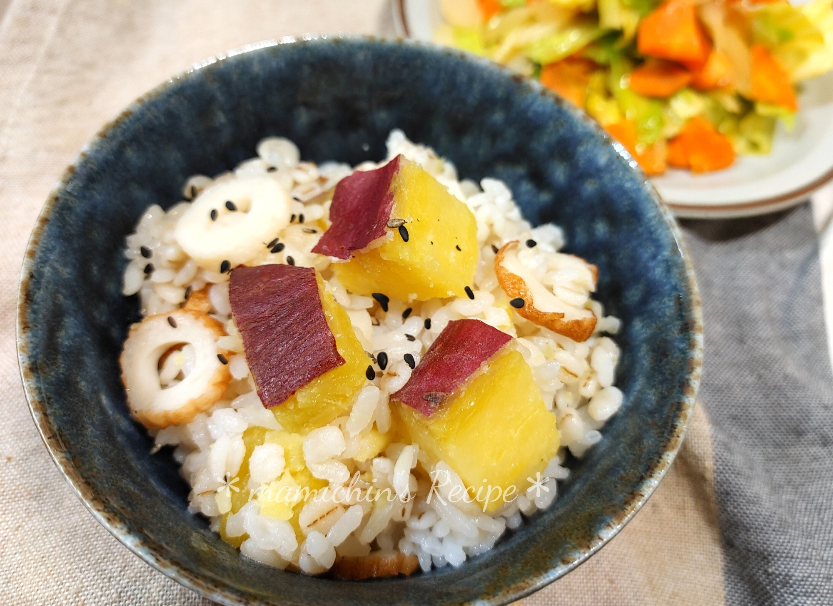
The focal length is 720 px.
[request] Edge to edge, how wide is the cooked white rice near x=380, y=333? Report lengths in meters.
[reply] about 0.085 meters
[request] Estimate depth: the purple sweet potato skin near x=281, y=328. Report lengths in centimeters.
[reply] about 11.0 centimeters
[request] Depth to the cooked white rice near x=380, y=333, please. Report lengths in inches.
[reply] about 5.0 inches
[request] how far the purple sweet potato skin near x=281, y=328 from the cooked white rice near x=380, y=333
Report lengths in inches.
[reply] about 0.9 inches
